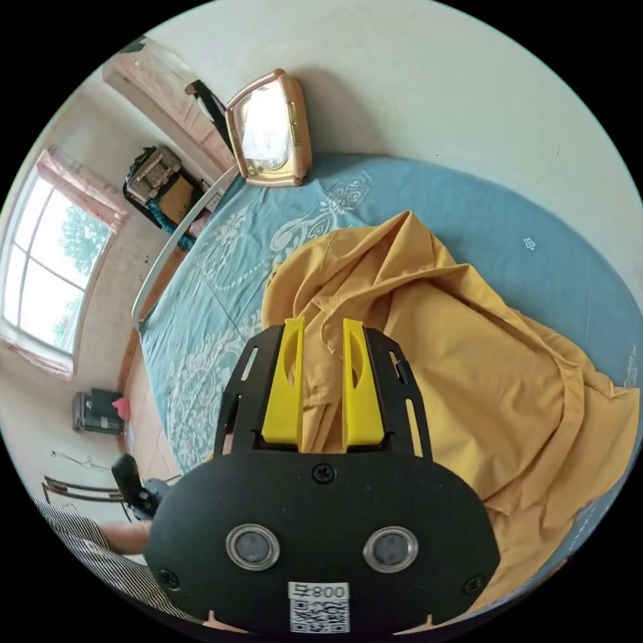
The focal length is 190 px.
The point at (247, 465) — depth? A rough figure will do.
Close to 0.04 m.

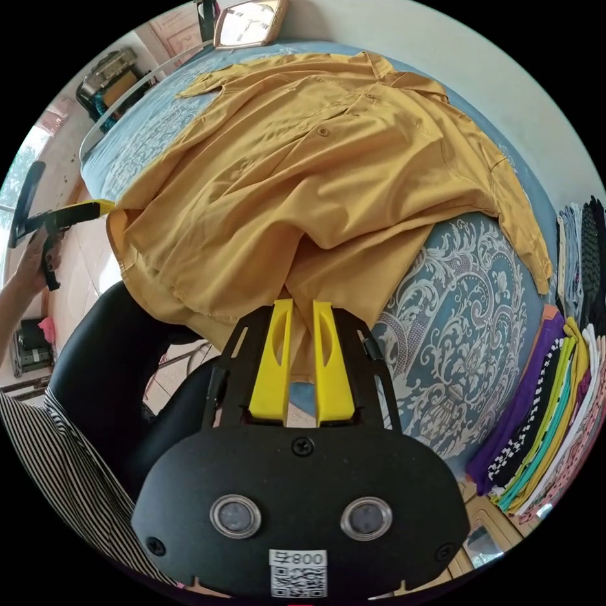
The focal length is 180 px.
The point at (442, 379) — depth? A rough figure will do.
Close to 0.22 m.

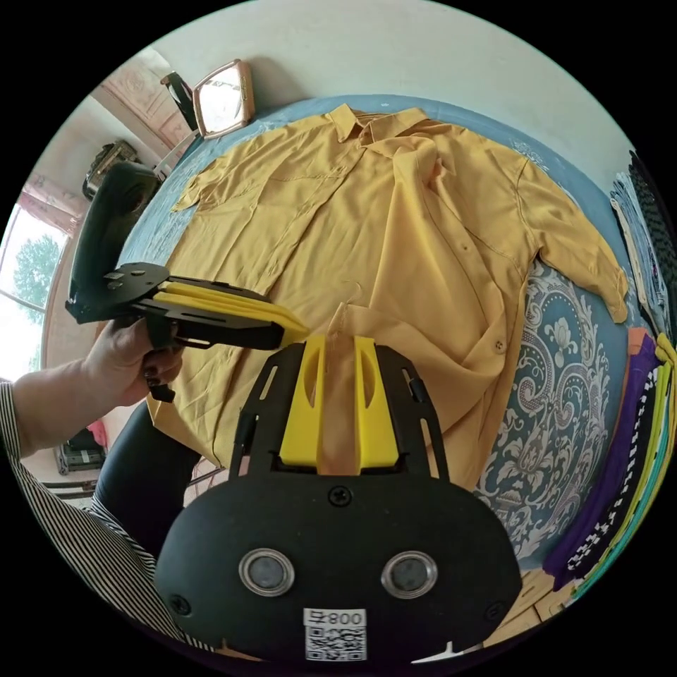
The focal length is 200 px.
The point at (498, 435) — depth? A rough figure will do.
Close to 0.17 m.

